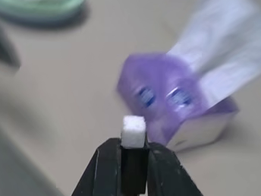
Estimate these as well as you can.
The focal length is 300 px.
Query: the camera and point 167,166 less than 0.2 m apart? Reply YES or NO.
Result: YES
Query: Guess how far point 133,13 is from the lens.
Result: 0.609 m
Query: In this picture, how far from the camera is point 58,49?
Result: 0.446 m
